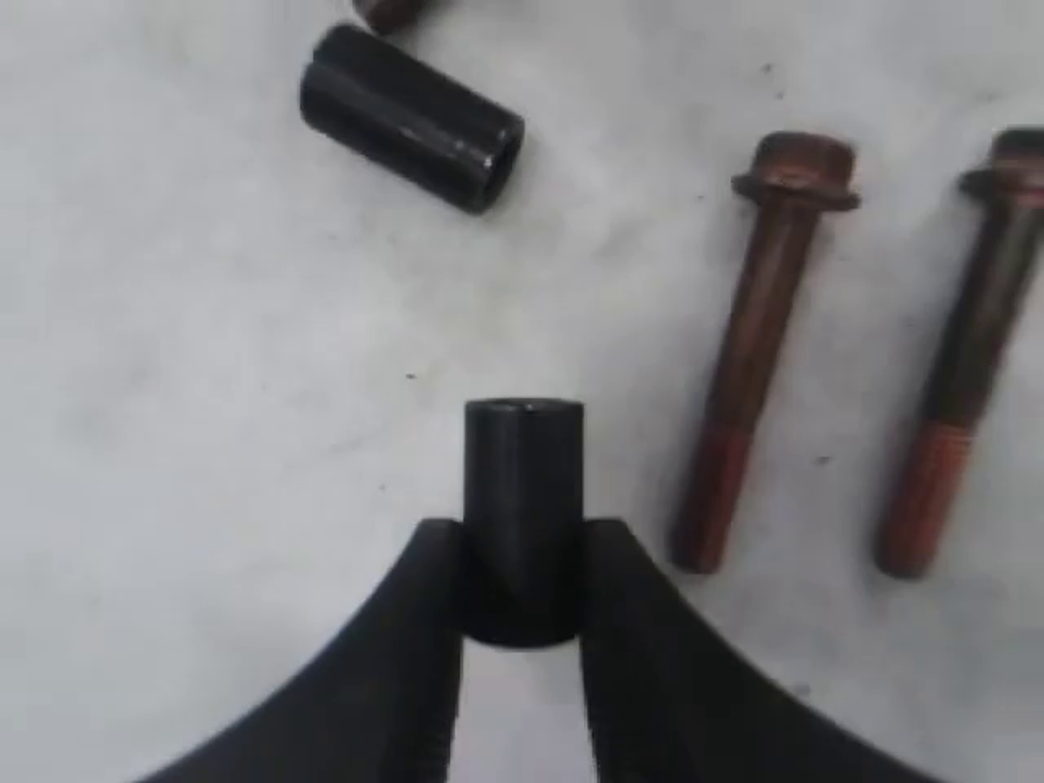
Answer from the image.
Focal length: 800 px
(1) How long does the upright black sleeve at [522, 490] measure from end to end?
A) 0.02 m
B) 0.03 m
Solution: B
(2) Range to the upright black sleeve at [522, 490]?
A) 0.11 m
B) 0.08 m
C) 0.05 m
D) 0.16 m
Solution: A
